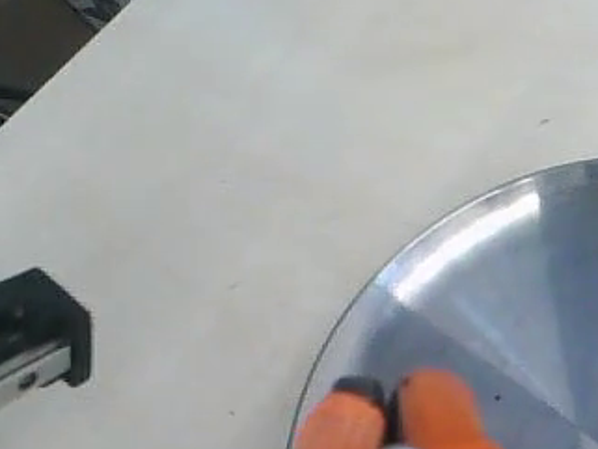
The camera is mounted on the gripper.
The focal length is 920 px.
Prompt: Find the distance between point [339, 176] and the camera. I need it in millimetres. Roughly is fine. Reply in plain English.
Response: It's roughly 539 mm from the lens.

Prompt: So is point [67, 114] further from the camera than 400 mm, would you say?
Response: Yes

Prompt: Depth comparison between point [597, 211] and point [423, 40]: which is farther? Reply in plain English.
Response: Probably point [423, 40].

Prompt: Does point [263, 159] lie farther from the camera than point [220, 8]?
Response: No

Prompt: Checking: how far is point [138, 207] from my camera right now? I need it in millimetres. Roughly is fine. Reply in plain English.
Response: 638 mm from the camera.

